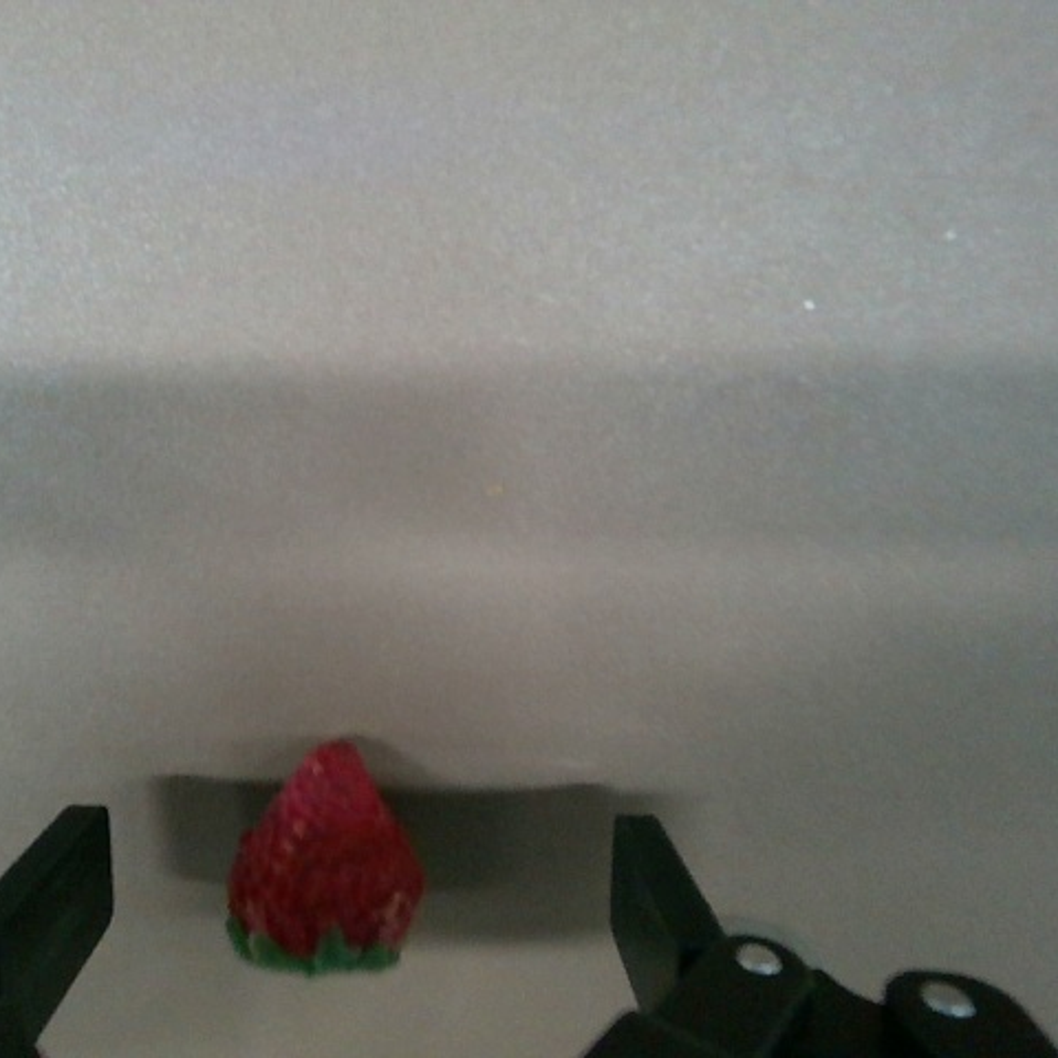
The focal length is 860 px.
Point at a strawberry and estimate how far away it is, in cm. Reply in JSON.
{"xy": [325, 880], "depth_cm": 13.8}
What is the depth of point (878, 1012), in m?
0.102
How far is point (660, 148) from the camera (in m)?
0.128
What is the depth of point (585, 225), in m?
0.131
